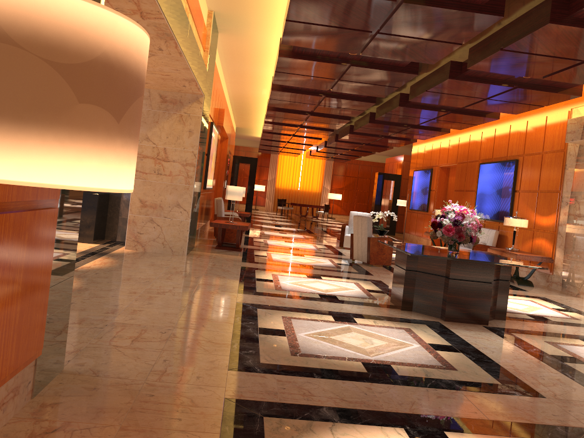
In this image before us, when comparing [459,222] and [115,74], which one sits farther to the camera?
[459,222]

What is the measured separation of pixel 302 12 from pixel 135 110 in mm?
5889

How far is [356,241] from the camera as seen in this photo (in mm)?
11275

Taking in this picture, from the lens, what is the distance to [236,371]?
3.85 metres

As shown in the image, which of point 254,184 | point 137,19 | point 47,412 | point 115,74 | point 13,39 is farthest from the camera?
point 254,184

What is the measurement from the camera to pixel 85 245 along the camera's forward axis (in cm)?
934

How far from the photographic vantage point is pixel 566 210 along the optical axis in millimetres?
10452

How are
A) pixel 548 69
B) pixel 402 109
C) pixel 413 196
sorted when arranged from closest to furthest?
pixel 548 69 < pixel 402 109 < pixel 413 196

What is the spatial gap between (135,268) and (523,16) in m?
5.77

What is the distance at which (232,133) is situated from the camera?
22720 mm

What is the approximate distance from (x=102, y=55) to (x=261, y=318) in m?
5.04

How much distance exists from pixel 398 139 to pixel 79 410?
50.3 ft

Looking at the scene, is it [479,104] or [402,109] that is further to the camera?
[402,109]

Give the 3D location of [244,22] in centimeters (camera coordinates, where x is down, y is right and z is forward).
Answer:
(-349, -85, 968)

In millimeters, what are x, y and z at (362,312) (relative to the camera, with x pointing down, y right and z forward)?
(1063, 799, 6342)

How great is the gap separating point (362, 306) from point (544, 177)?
21.4ft

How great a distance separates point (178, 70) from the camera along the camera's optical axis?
7393 mm

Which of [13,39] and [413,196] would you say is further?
[413,196]

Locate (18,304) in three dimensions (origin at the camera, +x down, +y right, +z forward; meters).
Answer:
(0.39, -1.26, 2.57)

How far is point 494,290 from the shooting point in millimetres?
6719

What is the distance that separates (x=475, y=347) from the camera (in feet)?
17.5

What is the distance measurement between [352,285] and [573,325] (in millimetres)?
2919

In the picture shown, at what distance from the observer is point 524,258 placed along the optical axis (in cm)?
1032
